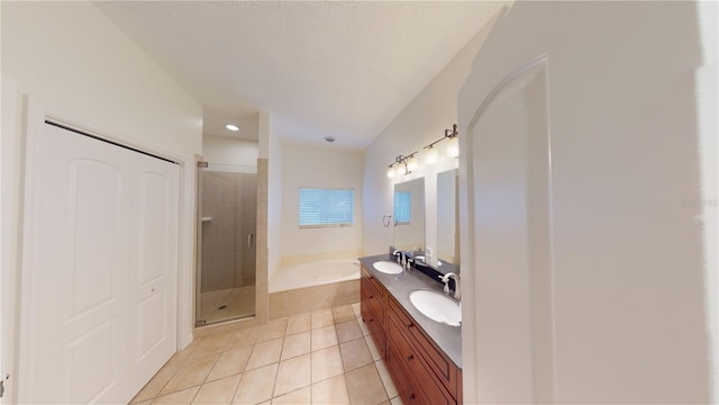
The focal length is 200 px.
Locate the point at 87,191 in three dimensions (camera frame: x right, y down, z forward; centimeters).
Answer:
(-157, -6, 115)

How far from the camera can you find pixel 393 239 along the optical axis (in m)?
2.40

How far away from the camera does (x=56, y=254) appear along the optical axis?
1022mm

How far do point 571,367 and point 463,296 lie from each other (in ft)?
1.16

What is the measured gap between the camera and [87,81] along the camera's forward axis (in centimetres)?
113

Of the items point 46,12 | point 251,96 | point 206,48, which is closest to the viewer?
point 46,12

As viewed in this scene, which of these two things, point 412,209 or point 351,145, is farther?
point 351,145

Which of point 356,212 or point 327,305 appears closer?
point 327,305

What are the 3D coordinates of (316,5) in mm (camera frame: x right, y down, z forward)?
(-247, -1125, 1145)

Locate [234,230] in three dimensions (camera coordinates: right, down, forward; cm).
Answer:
(-182, 40, 292)

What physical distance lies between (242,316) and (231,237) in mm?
1133

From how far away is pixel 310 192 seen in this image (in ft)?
11.6

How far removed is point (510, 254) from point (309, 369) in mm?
1998

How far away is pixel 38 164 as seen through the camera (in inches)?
37.0

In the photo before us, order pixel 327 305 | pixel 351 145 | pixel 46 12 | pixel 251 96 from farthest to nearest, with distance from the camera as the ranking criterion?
pixel 351 145 > pixel 327 305 > pixel 251 96 > pixel 46 12

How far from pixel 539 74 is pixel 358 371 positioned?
2122mm

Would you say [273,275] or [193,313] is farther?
[273,275]

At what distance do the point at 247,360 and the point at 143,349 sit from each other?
0.77 metres

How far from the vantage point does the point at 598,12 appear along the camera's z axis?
247 mm

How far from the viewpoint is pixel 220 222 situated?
2.86 meters

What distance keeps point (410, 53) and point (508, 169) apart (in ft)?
4.87

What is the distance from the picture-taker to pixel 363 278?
223cm

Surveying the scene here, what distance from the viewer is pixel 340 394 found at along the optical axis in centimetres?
149
